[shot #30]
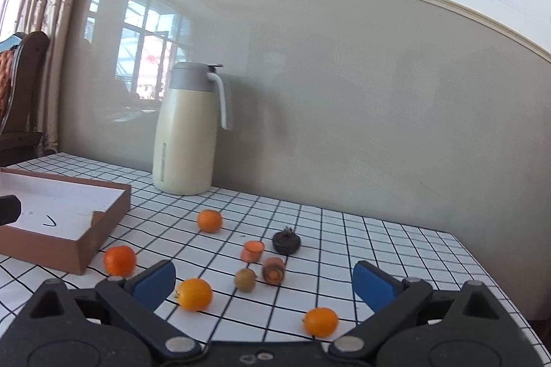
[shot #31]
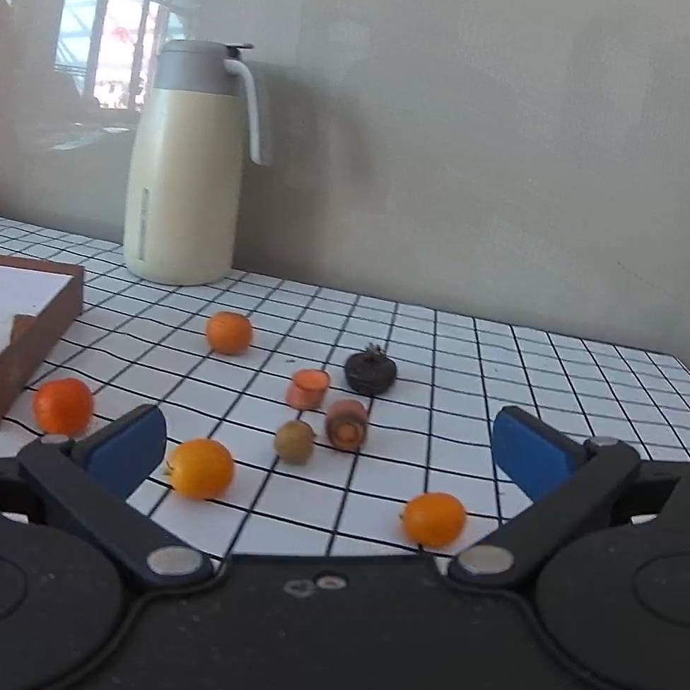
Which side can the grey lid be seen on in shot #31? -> left
